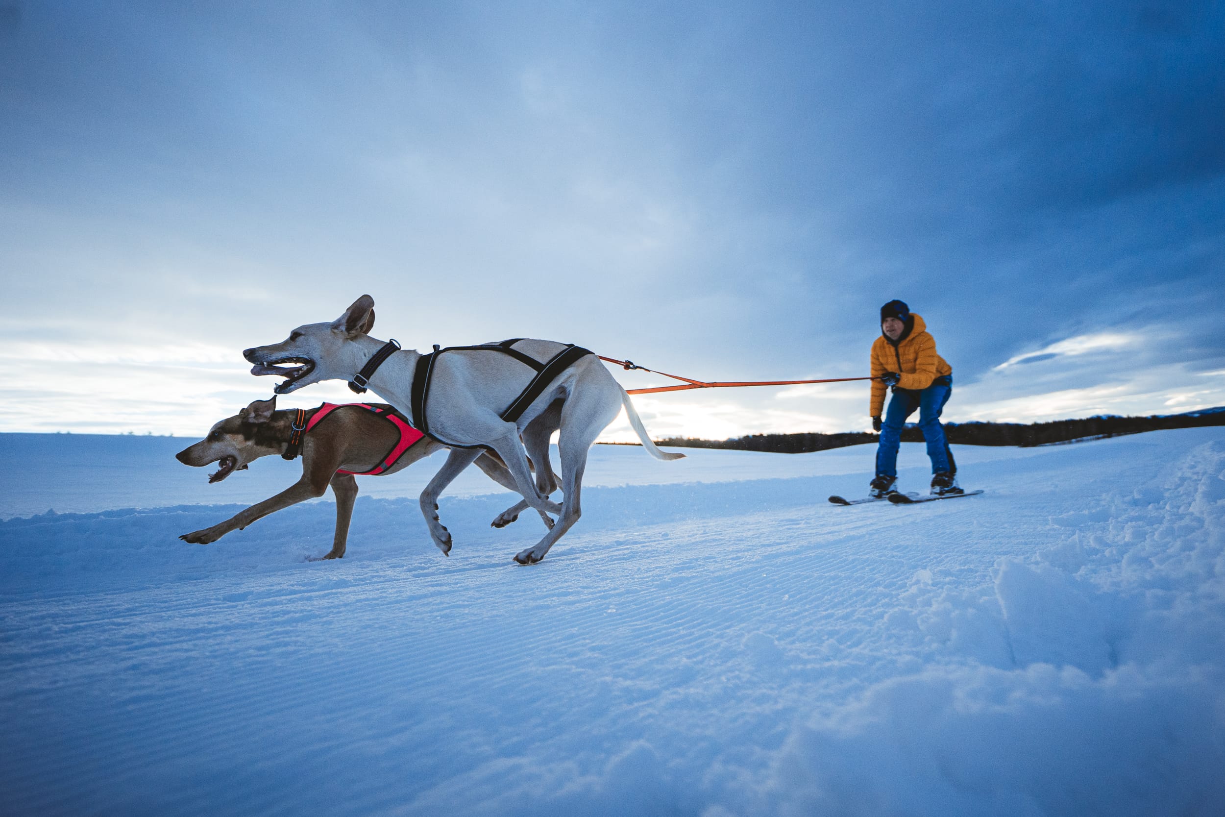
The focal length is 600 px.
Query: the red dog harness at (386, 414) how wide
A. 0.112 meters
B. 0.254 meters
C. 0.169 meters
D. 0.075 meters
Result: B. 0.254 meters
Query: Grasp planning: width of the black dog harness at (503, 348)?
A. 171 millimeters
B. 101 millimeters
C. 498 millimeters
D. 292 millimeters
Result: D. 292 millimeters
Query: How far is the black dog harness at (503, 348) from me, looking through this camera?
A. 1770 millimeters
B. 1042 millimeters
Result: A. 1770 millimeters
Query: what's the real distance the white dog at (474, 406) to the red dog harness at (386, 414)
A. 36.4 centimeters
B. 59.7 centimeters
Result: B. 59.7 centimeters
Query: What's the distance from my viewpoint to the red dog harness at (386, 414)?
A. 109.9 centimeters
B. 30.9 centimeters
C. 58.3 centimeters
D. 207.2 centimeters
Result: D. 207.2 centimeters
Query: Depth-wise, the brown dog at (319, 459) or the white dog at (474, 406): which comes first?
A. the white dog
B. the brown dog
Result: A. the white dog
